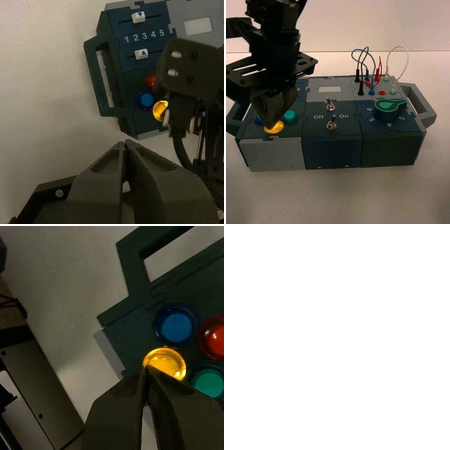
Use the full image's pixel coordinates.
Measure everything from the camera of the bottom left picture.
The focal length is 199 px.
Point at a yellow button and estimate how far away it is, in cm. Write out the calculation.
Location: (165, 363)
Endpoints: (146, 354), (186, 368)
Apparent size = √((186 − 146)² + (368 − 354)²) = 42 px
Physical size ≈ 3.1 cm
Distance from the camera = focal length × physical size / apparent size = 199 × 3.1 / 42 = 14.7 cm
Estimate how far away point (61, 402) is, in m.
0.457
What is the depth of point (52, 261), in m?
0.239
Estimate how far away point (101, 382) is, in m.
0.258
